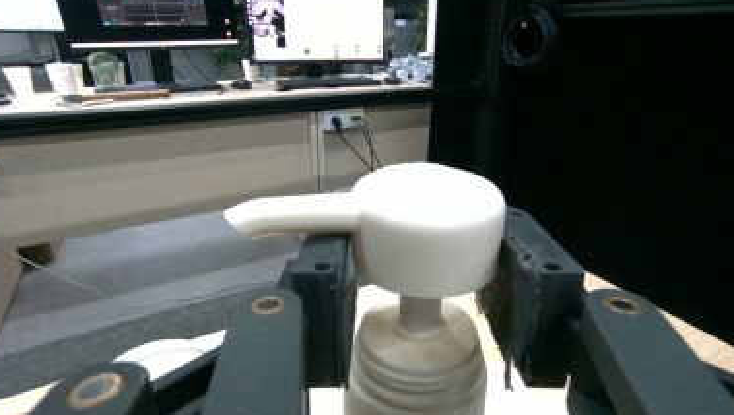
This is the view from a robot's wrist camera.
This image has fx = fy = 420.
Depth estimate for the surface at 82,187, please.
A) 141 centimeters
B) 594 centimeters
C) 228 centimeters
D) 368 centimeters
A)

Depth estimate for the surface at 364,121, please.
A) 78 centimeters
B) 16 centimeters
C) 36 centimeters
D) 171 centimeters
D)

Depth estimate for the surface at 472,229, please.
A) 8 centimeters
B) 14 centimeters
A)

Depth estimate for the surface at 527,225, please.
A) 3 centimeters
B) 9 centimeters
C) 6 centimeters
B)

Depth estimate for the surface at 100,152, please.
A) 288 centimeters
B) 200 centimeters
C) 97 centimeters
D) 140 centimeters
D)

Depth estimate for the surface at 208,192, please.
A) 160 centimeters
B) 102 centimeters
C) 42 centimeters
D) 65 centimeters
A)

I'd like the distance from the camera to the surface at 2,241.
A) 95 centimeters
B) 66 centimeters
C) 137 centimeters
C)

